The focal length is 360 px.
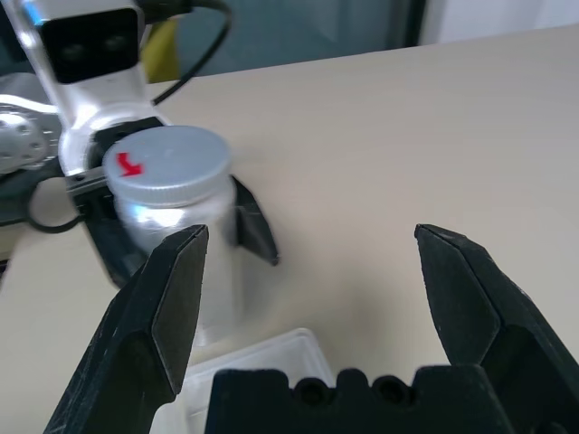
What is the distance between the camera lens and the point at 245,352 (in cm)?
26.2

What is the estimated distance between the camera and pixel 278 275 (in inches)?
12.66

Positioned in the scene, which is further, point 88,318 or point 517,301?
point 88,318

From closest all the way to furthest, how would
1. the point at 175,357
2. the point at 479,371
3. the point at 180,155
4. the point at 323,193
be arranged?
the point at 479,371 < the point at 175,357 < the point at 180,155 < the point at 323,193

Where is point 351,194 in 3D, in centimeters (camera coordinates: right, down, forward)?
(7.5, -2.3, 39.6)

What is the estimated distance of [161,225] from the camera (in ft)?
0.51

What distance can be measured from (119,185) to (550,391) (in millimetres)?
149

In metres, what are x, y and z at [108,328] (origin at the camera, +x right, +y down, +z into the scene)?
(-0.036, 0.023, 0.073)

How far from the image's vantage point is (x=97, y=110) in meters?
0.19

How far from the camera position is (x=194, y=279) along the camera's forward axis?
0.10m

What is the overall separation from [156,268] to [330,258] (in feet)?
0.84

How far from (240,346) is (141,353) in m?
0.21

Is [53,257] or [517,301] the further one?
[53,257]

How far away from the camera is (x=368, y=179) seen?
0.41 meters

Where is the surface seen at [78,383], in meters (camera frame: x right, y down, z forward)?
(-0.036, 0.030, 0.062)

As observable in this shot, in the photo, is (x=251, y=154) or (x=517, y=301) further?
(x=251, y=154)

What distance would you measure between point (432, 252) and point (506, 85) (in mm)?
609

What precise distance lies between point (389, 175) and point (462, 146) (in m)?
0.12

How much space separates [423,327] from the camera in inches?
10.68

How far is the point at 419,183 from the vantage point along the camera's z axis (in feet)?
1.32

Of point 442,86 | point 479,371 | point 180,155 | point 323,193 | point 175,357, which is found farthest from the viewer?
point 442,86

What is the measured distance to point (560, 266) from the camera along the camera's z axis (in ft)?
1.00

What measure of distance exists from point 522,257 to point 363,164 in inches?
7.74
